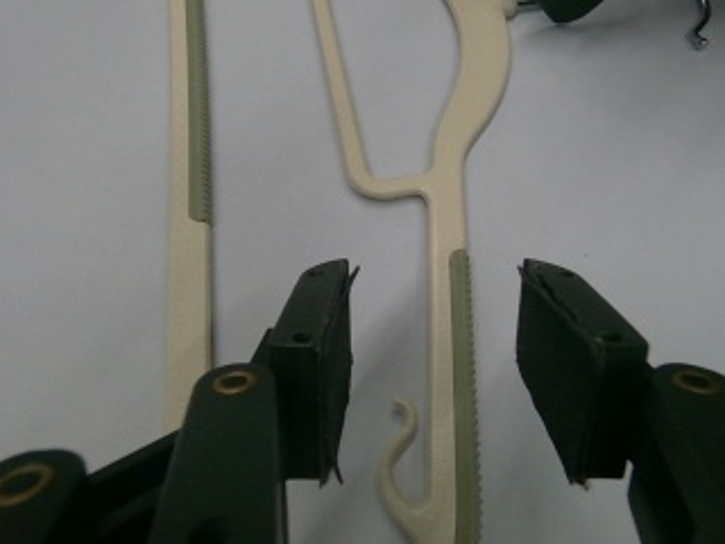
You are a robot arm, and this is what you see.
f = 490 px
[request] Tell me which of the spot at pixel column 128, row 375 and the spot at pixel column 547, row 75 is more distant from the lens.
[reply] I think the spot at pixel column 547, row 75.
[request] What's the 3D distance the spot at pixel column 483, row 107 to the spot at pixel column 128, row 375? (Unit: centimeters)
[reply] Estimated: 13.9 centimeters.
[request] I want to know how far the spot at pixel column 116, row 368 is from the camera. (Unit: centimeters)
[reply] That's 13.5 centimeters.
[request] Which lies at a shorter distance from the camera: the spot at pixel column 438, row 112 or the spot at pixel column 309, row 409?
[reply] It's the spot at pixel column 309, row 409.
